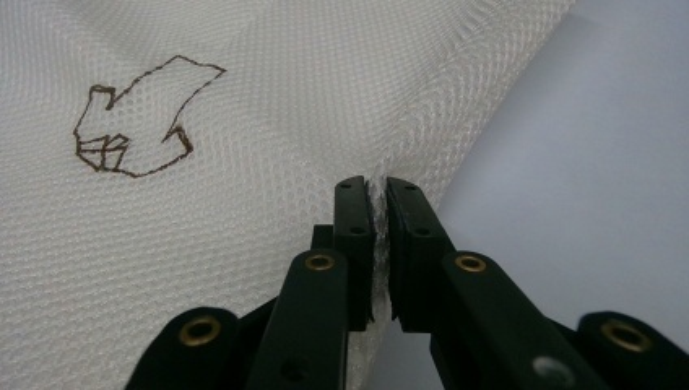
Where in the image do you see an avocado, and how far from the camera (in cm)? I can't tell, because I don't see any avocado.
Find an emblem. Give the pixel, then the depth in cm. (135, 122), 16 centimeters
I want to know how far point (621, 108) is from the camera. approx. 15 centimeters
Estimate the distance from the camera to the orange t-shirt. The camera can't see the orange t-shirt from here.
